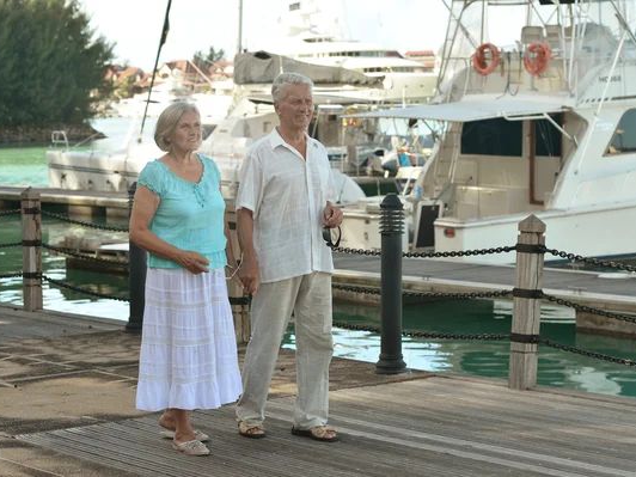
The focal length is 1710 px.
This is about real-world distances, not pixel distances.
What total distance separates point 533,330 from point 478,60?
1799 centimetres

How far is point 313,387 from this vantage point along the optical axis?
8.91 m

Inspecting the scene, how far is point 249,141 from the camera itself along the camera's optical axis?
46.1 m

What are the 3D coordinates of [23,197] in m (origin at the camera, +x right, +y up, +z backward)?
(-2.63, 0.36, -15.27)

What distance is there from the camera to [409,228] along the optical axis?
26.7 meters

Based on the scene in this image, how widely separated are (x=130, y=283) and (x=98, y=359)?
2064mm

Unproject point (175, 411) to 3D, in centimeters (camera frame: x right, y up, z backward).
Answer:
(-72, -87, -857)

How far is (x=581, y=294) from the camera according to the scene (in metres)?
20.2

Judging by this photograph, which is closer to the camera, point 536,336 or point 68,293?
point 536,336

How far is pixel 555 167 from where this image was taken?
2791cm

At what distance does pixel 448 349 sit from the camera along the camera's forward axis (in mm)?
20990

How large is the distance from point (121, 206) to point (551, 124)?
1579cm

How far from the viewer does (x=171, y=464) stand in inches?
324

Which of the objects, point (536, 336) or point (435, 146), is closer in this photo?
point (536, 336)

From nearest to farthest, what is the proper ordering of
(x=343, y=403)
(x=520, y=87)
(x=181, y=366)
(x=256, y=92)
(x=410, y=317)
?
(x=181, y=366) < (x=343, y=403) < (x=410, y=317) < (x=520, y=87) < (x=256, y=92)

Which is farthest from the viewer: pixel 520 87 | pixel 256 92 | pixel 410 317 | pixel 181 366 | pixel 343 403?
pixel 256 92

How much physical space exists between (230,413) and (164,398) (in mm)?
1437

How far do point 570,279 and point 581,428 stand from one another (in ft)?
41.7

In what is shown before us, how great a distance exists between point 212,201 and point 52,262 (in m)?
25.2

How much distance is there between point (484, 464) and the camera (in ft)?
27.5

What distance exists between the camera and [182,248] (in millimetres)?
8353

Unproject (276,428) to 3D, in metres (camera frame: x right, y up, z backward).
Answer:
(-0.22, -1.03, -9.28)

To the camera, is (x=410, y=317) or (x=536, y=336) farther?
(x=410, y=317)
